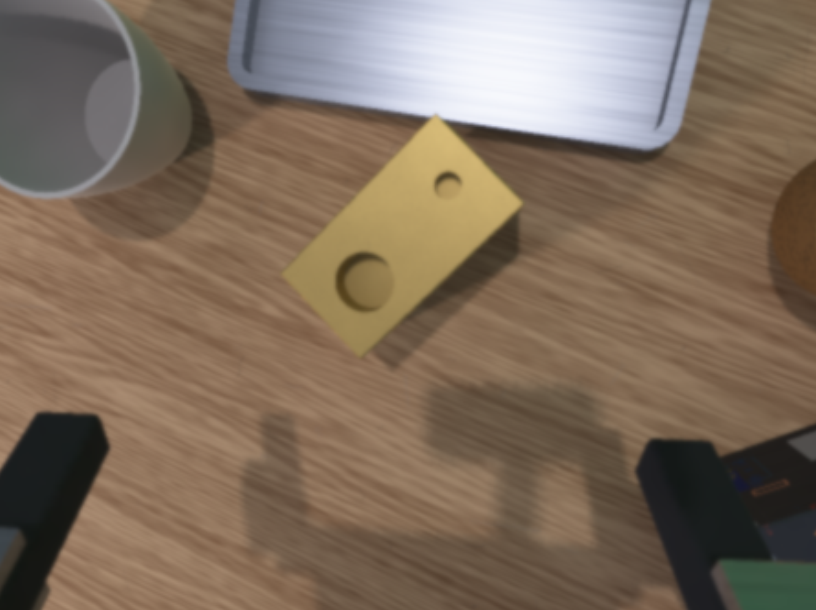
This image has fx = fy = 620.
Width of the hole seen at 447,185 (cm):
0.8
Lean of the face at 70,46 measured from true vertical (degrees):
15
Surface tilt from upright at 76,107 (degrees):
21
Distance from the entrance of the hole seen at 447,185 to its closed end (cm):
0.6
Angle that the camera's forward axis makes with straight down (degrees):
11
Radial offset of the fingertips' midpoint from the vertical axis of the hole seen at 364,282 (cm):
3.1
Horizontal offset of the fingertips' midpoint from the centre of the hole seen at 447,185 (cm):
5.7
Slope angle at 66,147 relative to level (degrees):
73
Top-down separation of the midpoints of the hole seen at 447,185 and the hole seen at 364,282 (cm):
3.7
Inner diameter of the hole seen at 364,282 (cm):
1.8
